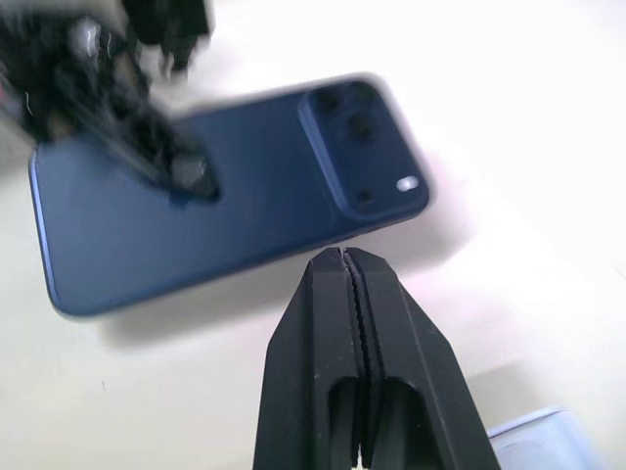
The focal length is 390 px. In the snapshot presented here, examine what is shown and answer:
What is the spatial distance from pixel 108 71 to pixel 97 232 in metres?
0.07

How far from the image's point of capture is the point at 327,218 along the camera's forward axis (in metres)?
0.15

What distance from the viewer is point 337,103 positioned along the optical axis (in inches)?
6.78

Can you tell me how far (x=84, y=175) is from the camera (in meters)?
0.15

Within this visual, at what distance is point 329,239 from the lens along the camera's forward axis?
0.502 feet

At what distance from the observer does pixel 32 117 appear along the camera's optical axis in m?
0.16

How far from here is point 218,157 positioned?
0.506 feet

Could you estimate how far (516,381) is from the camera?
171 mm

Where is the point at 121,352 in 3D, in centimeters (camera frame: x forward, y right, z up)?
(16.6, -8.1, -5.1)

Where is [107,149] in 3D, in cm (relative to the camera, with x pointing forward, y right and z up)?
(14.8, -7.7, 3.3)

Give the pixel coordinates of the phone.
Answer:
[197, 235]

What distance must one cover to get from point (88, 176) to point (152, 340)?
7.3 centimetres

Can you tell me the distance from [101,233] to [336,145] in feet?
0.33

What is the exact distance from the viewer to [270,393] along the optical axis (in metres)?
0.06

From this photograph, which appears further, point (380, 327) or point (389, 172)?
point (389, 172)

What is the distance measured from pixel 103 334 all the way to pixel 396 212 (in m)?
0.14

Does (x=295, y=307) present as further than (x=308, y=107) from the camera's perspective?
No

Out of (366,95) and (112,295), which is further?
(366,95)
